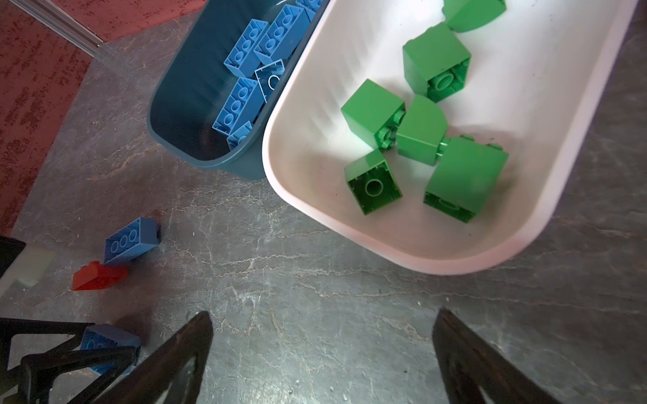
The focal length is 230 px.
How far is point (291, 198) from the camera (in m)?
0.14
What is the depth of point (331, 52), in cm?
18.8
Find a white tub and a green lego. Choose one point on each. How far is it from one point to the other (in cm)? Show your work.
White tub: at (544, 52), depth ≈ 16.5 cm
Green lego: at (436, 56), depth ≈ 16.3 cm
Offset in the image plane ≈ 7.9 cm
Depth offset = 16.5 − 16.3 = 0.2 cm
Distance = √(offset in the image plane² + depth offset²) = √(7.9² + 0.2²) = 7.9 cm
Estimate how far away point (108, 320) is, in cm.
27.4
